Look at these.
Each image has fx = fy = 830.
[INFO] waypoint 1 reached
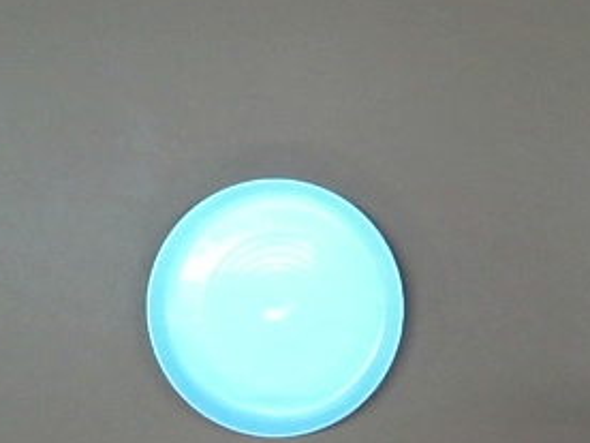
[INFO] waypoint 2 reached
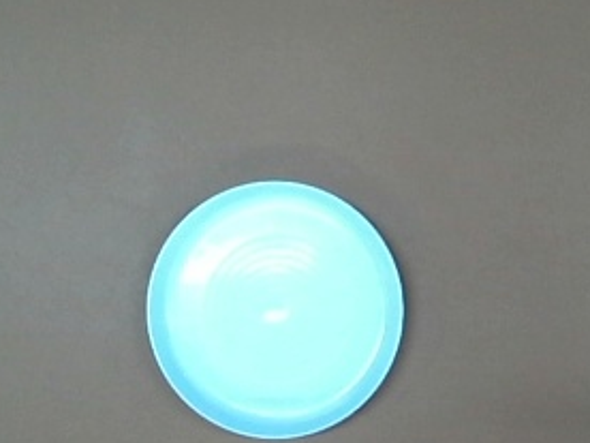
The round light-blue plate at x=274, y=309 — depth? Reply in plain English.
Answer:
Looks like 24.1 inches.
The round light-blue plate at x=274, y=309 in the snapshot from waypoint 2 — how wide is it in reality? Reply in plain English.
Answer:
Somewhere near 7.5 inches.
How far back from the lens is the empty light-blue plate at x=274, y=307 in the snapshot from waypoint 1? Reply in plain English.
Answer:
It's roughly 24.1 inches from the lens.
